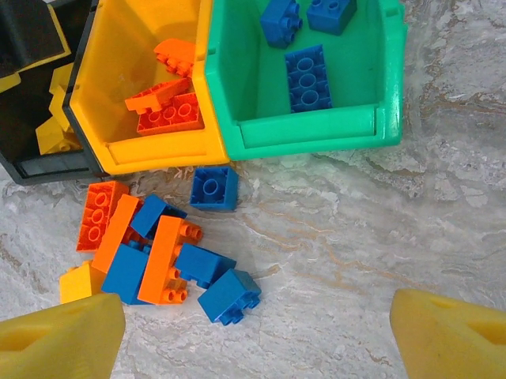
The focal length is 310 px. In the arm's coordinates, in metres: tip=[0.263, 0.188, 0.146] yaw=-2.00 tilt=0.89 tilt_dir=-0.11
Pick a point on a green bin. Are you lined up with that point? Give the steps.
Green bin: pixel (308, 130)
Going straight down, the gripper lands at: (329, 310)
Offset right in the image ≈ 0.006 m (measured in the arm's xy plane; from this camera angle, the point appears left of the landing spot)
Offset up in the image ≈ 0.114 m
Image right, in the arm's axes = (cos(yaw), sin(yaw)) = (cos(-2.00), sin(-2.00)) = (-0.416, -0.909)
Image up, in the arm's axes = (-sin(yaw), cos(yaw)) = (0.909, -0.416)
Move = offset right · image right + offset up · image up = 0.006 · (-0.416, -0.909) + 0.114 · (0.909, -0.416) = (0.101, -0.053) m
Goal = tip + move = (0.263, 0.188) + (0.101, -0.053) = (0.364, 0.135) m
Length of the move = √(0.101² + (-0.053)²) = 0.114 m
Lined up (within 0.02 m)? 0.114 ≥ 0.02, so no
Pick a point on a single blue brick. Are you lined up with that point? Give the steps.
Single blue brick: pixel (214, 189)
Going straight down, the gripper lands at: (329, 310)
Offset right in the image ≈ -0.080 m
Offset up in the image ≈ 0.095 m
Image right, in the arm's axes = (cos(yaw), sin(yaw)) = (cos(-2.00), sin(-2.00)) = (-0.416, -0.909)
Image up, in the arm's axes = (-sin(yaw), cos(yaw)) = (0.909, -0.416)
Move = offset right · image right + offset up · image up = -0.080 · (-0.416, -0.909) + 0.095 · (0.909, -0.416) = (0.120, 0.033) m
Goal = tip + move = (0.263, 0.188) + (0.120, 0.033) = (0.383, 0.221) m
Length of the move = √(0.120² + 0.033²) = 0.124 m
Lined up (within 0.02 m)? 0.124 ≥ 0.02, so no
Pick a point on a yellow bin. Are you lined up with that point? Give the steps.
Yellow bin: pixel (119, 71)
Going straight down, the gripper lands at: (329, 310)
Offset right in the image ≈ -0.158 m
Offset up in the image ≈ 0.209 m
Image right, in the arm's axes = (cos(yaw), sin(yaw)) = (cos(-2.00), sin(-2.00)) = (-0.416, -0.909)
Image up, in the arm's axes = (-sin(yaw), cos(yaw)) = (0.909, -0.416)
Move = offset right · image right + offset up · image up = -0.158 · (-0.416, -0.909) + 0.209 · (0.909, -0.416) = (0.256, 0.057) m
Goal = tip + move = (0.263, 0.188) + (0.256, 0.057) = (0.519, 0.245) m
Length of the move = √(0.256² + 0.057²) = 0.262 m
Lined up (within 0.02 m)? 0.262 ≥ 0.02, so no
